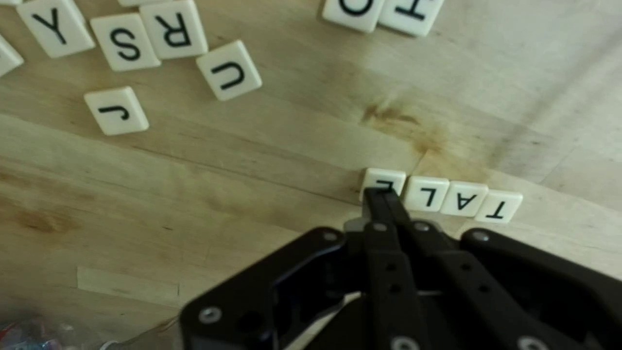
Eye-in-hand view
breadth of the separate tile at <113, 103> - 1.9 centimetres.
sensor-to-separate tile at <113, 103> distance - 14.1 centimetres.
